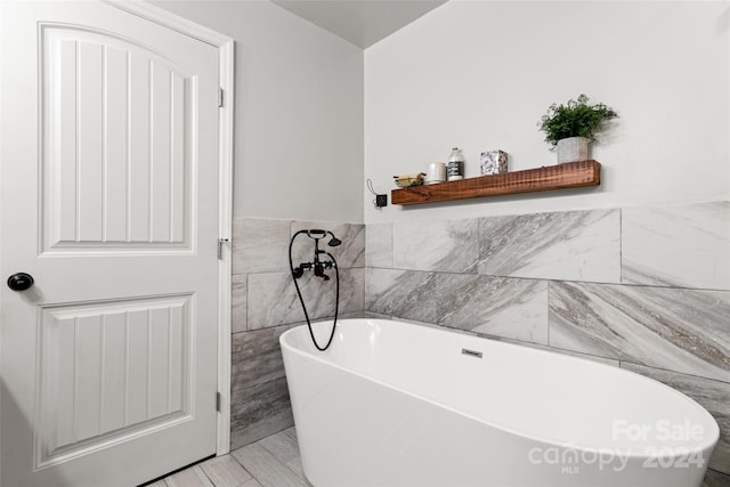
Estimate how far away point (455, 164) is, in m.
2.098
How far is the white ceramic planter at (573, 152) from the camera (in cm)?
159.5
